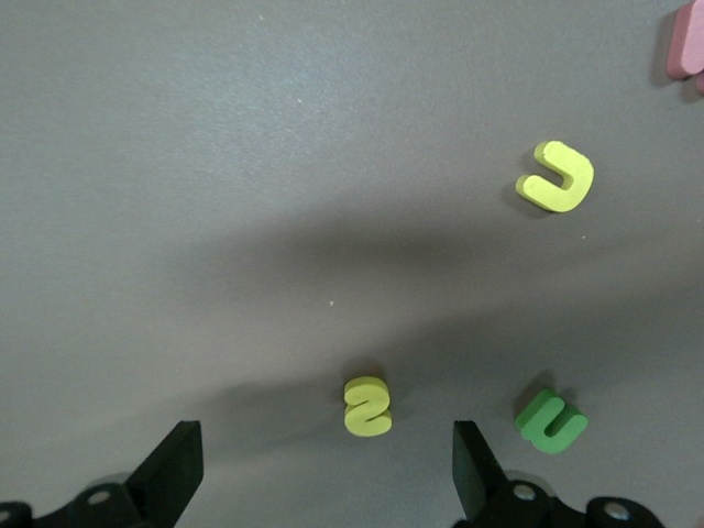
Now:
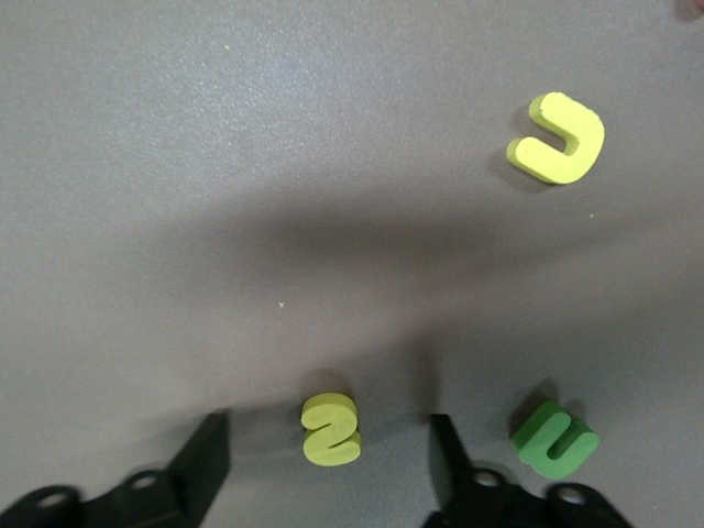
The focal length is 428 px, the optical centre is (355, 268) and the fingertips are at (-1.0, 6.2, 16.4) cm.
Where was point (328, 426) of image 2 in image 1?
[366, 403]
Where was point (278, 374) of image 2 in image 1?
[326, 360]
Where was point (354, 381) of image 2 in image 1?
[387, 367]
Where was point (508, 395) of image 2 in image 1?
[513, 383]
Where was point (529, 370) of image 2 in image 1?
[531, 362]
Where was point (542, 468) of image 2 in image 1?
[540, 444]
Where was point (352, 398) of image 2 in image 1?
[385, 381]
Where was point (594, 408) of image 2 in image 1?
[585, 395]
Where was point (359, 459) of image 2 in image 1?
[389, 431]
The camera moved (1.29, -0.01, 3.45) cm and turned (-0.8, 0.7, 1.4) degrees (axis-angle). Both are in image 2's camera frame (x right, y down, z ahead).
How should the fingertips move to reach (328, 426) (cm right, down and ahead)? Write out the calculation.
In image 1: (366, 403)
Lens distortion: small
Without the rotation = (366, 403) rotated by (0.8, -0.7, -1.4) degrees = (364, 396)
Disparity in x = 364 - 328 = 36 px
Pixels from centre = 364 - 355 = 9 px
Depth = (focal length * move right - pixels from centre * move ahead) / disparity = (428 * 1.29 - 9 * 3.45) / 36 = (552.12 - 31.05) / 36 = 521.07 / 36 = 14.5 cm
Right of the camera = (x - centre x) * depth / focal length = (328 - 355) * 14.5 / 428 = -0.9 cm
Down from the camera = (y - centre y) * depth / focal length = (426 - 268) * 14.5 / 428 = 5.4 cm
From the fingertips = (right, down, depth) - fingertips = (-0.9, 5.4, 14.5) - (-1.0, 6.2, 16.4) = (0.1, -0.8, -1.9) cm
Between the fingers? maybe
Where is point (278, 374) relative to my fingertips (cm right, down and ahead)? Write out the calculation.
In image 1: (326, 360)
Lens distortion: small
Without the rotation = (326, 360) rotated by (0.8, -0.7, -1.4) degrees = (323, 355)
Disparity in x = 323 - 278 = 45 px
Pixels from centre = 323 - 355 = -32 px
Depth = (focal length * move right - pixels from centre * move ahead) / disparity = (428 * 1.29 - (-32) * 3.45) / 45 = (552.12 - (-110.4)) / 45 = 662.52 / 45 = 14.7 cm
Right of the camera = (x - centre x) * depth / focal length = (278 - 355) * 14.7 / 428 = -2.6 cm
Down from the camera = (y - centre y) * depth / focal length = (374 - 268) * 14.7 / 428 = 3.6 cm
From the fingertips = (right, down, depth) - fingertips = (-2.6, 3.6, 14.7) - (-1.0, 6.2, 16.4) = (-1.6, -2.6, -1.7) cm
Between the fingers? no
